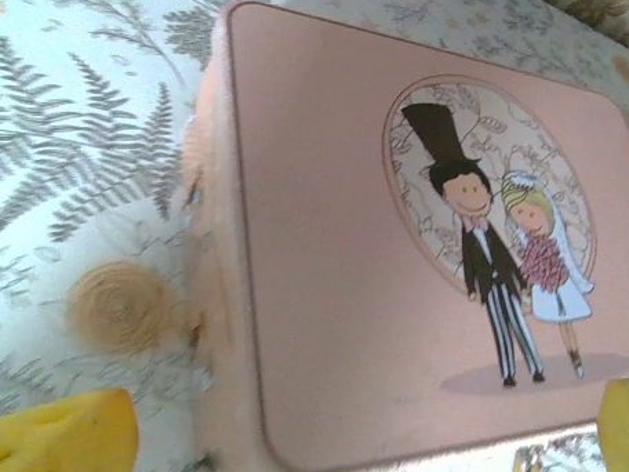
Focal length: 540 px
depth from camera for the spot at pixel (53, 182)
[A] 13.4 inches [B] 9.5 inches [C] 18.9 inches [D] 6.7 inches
[B]
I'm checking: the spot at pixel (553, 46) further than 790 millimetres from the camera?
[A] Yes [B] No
[B]
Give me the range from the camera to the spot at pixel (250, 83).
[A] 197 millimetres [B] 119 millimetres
[A]
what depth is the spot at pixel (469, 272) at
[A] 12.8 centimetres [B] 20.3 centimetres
[B]
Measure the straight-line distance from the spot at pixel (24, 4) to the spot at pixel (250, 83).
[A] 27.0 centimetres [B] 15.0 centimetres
[B]
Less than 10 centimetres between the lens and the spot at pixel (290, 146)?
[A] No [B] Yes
[A]
